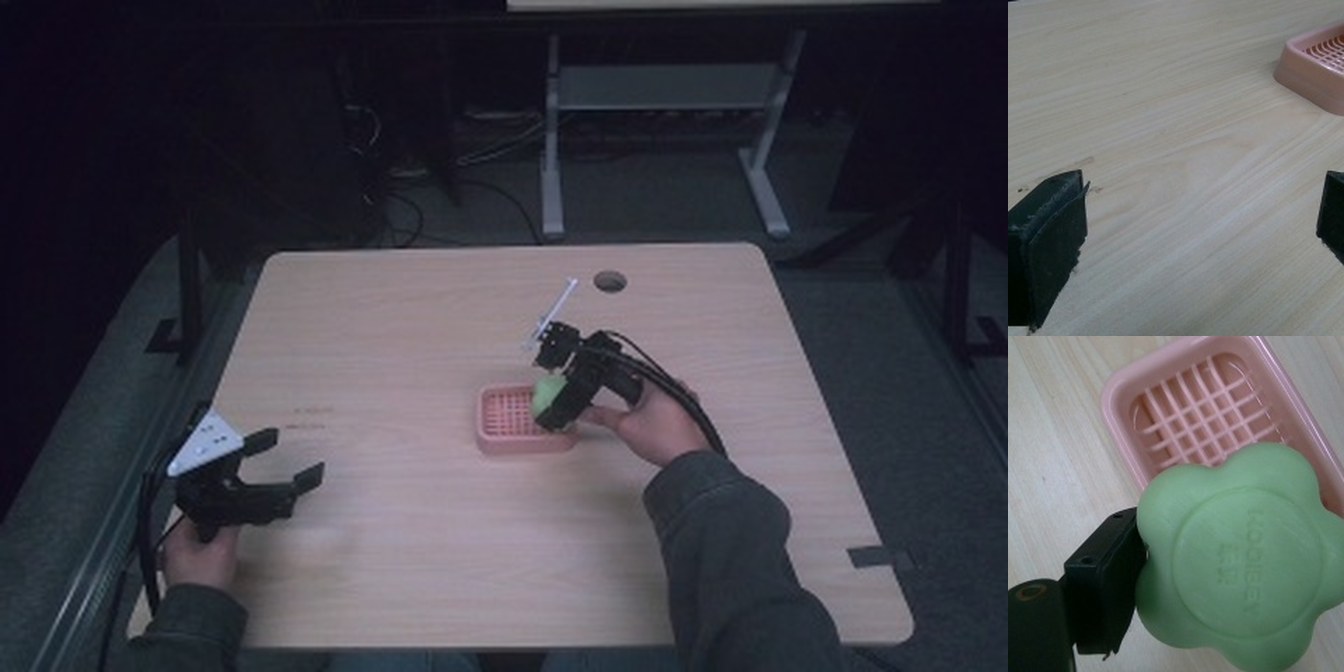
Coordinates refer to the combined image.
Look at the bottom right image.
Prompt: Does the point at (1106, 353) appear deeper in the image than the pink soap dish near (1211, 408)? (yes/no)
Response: yes

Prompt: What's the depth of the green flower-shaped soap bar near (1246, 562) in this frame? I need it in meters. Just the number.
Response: 0.066

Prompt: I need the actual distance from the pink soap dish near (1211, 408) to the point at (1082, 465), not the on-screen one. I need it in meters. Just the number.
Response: 0.078

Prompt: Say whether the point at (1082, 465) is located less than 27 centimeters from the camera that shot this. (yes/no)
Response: yes

